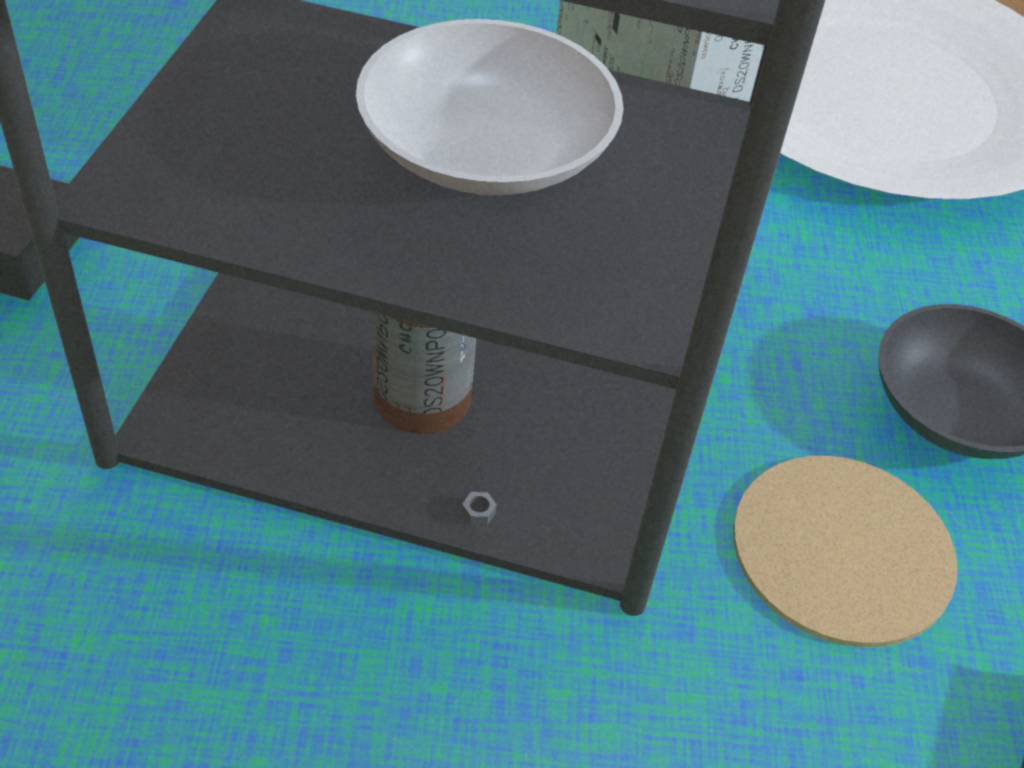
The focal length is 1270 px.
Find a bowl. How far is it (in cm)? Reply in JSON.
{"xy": [489, 105], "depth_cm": 51.8}
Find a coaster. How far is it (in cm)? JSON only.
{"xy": [844, 551], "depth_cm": 56.3}
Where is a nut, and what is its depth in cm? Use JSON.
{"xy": [482, 501], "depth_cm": 55.9}
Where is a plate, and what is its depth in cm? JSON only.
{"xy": [914, 97], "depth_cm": 79.4}
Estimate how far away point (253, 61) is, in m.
0.532
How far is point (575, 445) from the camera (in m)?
0.587
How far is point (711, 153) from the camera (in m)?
0.515
